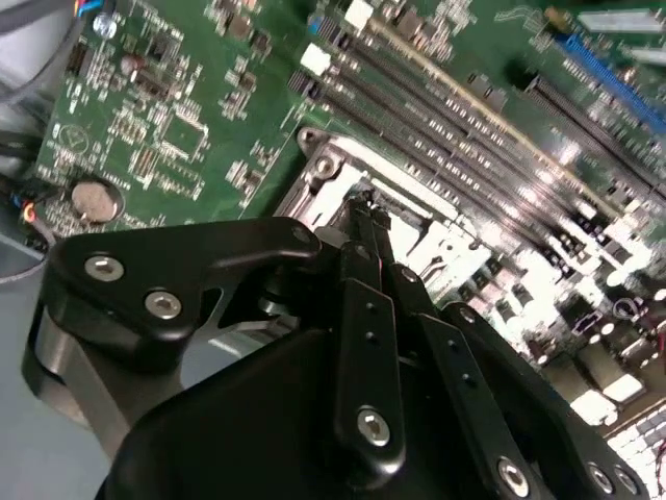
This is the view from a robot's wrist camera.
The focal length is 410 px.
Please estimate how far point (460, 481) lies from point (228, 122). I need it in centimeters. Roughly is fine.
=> about 15 cm
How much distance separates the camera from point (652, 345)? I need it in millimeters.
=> about 209 mm
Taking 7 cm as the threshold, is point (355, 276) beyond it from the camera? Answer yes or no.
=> yes
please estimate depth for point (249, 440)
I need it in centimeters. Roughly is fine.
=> about 6 cm
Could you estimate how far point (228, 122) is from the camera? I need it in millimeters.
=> about 173 mm
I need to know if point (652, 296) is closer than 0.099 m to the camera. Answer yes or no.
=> no
